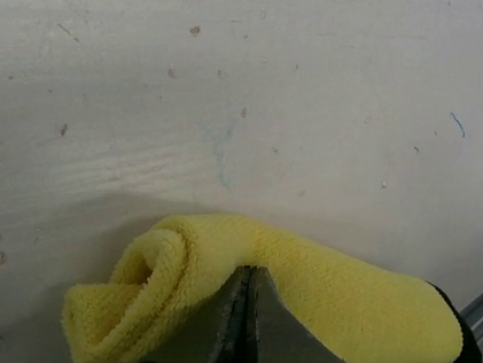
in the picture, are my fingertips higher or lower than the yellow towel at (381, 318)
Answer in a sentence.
In the picture, the fingertips appear higher than the yellow towel at (381, 318).

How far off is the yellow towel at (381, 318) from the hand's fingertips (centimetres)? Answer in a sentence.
From the end effector fingertips to the yellow towel it is 5 centimeters.

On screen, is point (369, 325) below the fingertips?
Yes.

